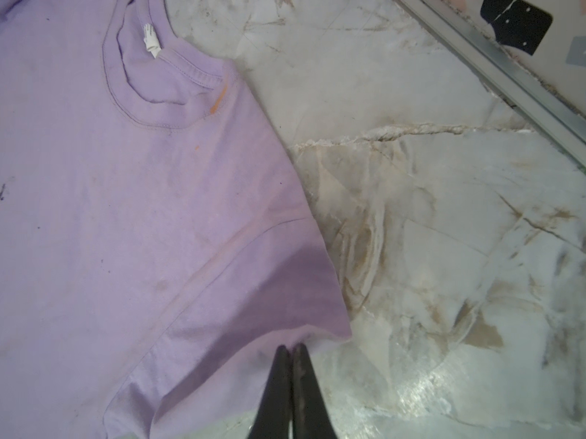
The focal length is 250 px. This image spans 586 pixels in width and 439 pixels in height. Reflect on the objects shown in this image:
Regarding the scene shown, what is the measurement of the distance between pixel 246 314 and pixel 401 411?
0.372 ft

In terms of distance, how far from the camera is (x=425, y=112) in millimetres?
177

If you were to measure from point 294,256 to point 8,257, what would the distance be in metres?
0.282

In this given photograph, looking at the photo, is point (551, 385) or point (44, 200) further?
point (44, 200)

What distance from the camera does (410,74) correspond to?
18.4 centimetres

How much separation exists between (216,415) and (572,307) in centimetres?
22.5

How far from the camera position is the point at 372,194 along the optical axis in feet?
0.578

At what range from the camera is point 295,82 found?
0.665 ft

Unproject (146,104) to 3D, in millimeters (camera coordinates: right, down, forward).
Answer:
(-138, -102, 231)

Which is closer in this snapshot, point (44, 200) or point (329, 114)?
point (329, 114)

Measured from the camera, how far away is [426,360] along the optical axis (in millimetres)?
154

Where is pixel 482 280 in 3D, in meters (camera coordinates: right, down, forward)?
(0.119, 0.036, 0.155)

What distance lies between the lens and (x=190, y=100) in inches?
8.71

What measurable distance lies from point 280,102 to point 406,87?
0.097m

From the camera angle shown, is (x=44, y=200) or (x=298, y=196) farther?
(x=44, y=200)

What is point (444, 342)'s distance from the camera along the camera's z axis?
6.05 inches

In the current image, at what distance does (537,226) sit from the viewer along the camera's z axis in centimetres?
15.3

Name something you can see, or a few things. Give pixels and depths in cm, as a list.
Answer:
- small white neck label (151, 41): 24.2 cm
